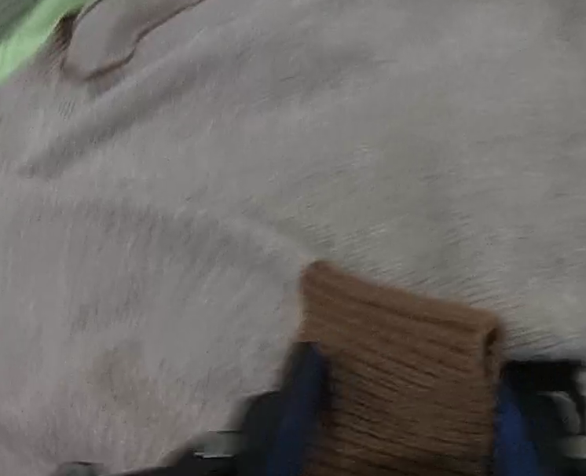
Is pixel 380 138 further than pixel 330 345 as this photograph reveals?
Yes

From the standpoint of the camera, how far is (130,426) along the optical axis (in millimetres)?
167

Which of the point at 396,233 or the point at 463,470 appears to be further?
the point at 396,233

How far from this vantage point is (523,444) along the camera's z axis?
7.6 cm

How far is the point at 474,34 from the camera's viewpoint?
151mm

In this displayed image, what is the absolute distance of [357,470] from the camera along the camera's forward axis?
109mm

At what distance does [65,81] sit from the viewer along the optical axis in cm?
27.4

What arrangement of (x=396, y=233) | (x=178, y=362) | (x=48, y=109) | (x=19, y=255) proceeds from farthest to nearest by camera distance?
1. (x=48, y=109)
2. (x=19, y=255)
3. (x=178, y=362)
4. (x=396, y=233)

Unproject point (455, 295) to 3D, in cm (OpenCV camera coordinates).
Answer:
(4.3, 1.6, 12.1)

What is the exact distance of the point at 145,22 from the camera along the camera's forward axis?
0.241 meters

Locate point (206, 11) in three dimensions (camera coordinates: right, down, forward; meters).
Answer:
(-0.049, -0.114, 0.225)

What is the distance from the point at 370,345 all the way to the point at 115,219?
0.139 metres

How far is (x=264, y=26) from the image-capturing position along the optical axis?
0.666ft

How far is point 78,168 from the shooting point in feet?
0.763

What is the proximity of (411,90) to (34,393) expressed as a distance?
8.39 inches

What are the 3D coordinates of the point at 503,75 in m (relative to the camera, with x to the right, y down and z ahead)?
(0.067, -0.054, 0.140)

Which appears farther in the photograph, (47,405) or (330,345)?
(47,405)

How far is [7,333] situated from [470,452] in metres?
0.233

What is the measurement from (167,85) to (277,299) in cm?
12.6

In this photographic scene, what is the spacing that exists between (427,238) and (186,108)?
0.130 m

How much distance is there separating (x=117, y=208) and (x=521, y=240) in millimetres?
170

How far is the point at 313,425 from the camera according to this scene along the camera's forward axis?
11.3cm

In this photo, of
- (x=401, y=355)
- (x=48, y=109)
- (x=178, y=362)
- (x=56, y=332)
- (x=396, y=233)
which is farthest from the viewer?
(x=48, y=109)
